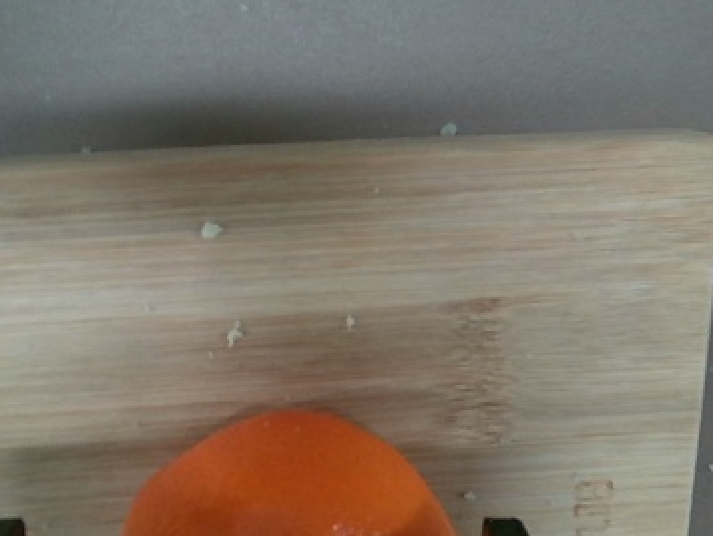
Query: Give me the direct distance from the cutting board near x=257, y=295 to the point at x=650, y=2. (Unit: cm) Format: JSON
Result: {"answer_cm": 11.0}
